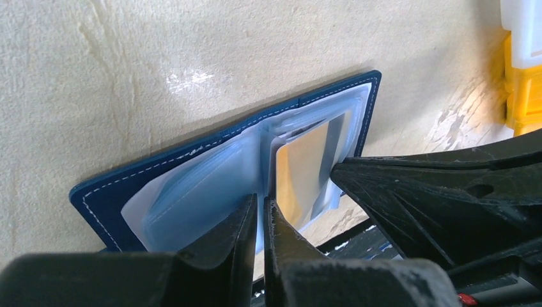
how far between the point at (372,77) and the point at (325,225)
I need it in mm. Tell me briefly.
The distance is about 131 mm.
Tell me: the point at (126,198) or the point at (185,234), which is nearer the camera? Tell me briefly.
The point at (126,198) is in front.
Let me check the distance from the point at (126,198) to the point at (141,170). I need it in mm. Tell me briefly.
Roughly 14 mm in a straight line.
